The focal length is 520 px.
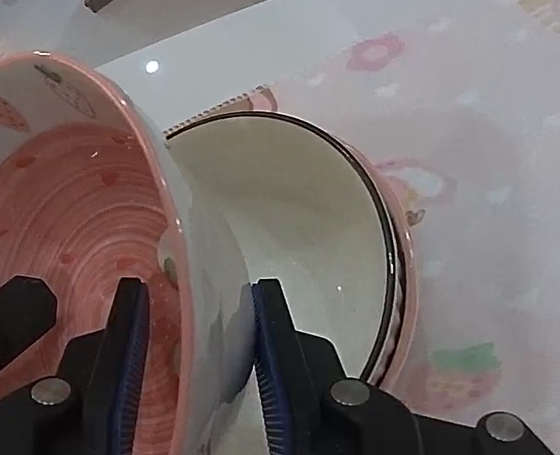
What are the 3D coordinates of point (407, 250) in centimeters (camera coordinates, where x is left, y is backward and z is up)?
(-3.5, -13.9, -0.7)

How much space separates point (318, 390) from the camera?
0.086 m

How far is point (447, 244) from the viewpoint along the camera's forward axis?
0.625 ft

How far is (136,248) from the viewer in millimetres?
139

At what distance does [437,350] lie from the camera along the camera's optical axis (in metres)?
0.181

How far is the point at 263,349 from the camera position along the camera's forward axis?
9.7cm

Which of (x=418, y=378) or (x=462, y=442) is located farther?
(x=418, y=378)

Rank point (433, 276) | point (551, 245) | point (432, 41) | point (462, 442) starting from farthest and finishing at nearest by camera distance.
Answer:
point (432, 41)
point (433, 276)
point (551, 245)
point (462, 442)

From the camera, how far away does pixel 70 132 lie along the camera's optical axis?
0.124 m

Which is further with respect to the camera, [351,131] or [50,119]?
[351,131]

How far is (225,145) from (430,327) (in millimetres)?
100

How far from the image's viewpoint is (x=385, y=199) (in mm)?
142

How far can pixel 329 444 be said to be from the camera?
7.6 cm

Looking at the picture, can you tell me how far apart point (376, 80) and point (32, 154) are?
15.5 centimetres

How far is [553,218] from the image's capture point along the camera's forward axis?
0.562 feet

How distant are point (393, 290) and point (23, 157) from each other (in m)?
0.106

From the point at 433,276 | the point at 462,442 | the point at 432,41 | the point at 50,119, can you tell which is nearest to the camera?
the point at 462,442

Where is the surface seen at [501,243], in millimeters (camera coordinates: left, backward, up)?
(-83, -180, -8)

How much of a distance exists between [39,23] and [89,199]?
7.600 ft

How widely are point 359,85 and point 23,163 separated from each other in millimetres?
154

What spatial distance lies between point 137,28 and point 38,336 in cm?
163.6

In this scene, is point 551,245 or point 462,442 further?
point 551,245

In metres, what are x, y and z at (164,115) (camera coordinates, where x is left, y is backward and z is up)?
(0.067, -0.290, 0.065)
